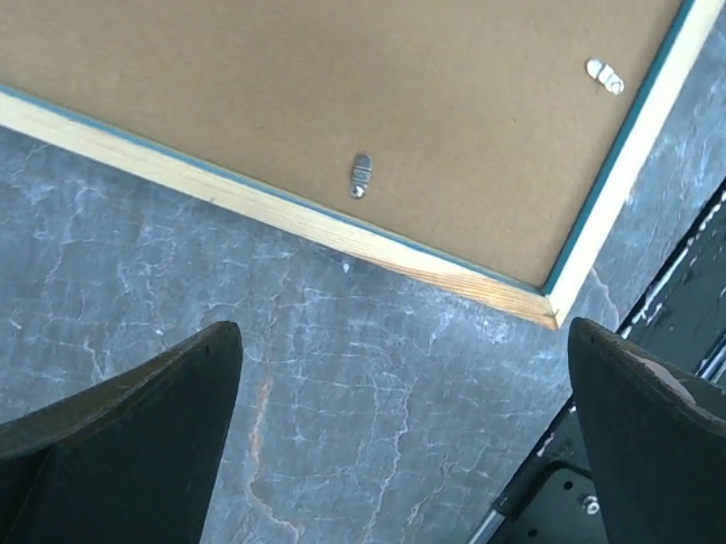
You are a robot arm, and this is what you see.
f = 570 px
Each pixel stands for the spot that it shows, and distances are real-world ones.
point (x=649, y=277) → point (x=253, y=291) length = 22.7 cm
viewer distance to point (x=649, y=277) = 31.8 cm
spatial distance point (x=208, y=245) to point (x=291, y=201) = 5.6 cm
point (x=342, y=346) depth estimate = 32.3 cm
point (x=161, y=296) z-depth = 31.0 cm
point (x=257, y=151) distance from viewpoint = 28.0 cm
measured distance point (x=342, y=346) to point (x=257, y=151) = 11.7 cm
